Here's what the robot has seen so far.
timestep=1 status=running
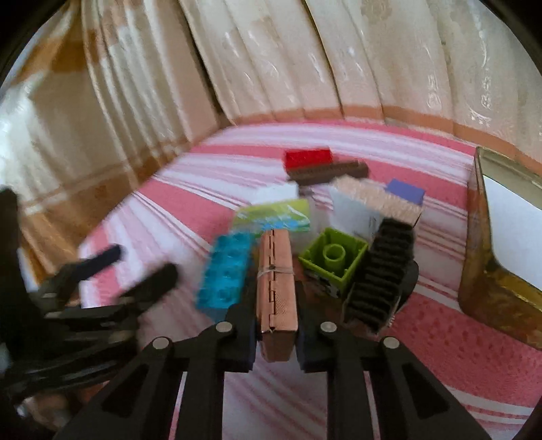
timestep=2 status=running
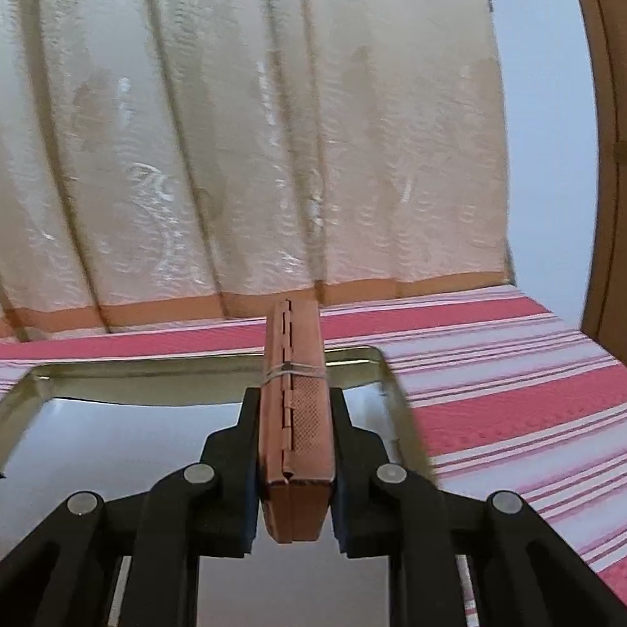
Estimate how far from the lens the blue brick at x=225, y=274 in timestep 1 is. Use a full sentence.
The image puts the blue brick at x=225, y=274 in timestep 1 at a depth of 13.3 cm.
